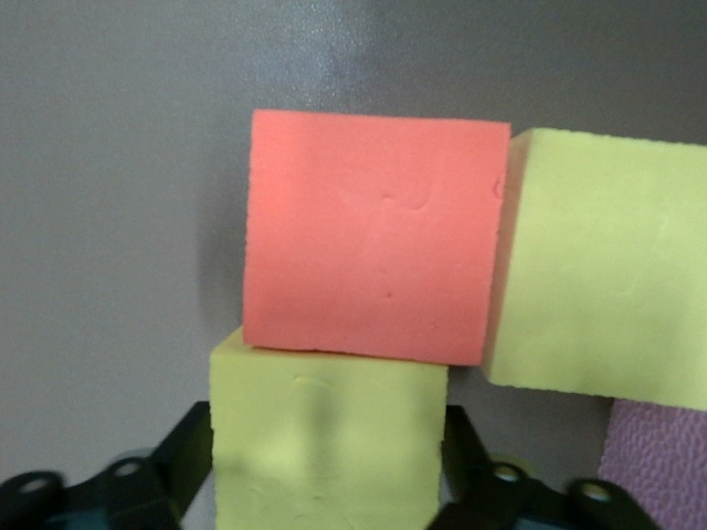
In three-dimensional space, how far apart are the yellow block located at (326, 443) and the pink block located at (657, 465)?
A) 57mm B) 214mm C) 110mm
C) 110mm
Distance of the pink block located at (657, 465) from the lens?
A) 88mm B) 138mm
B) 138mm
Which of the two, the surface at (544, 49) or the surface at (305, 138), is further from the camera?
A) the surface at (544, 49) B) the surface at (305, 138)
A) the surface at (544, 49)
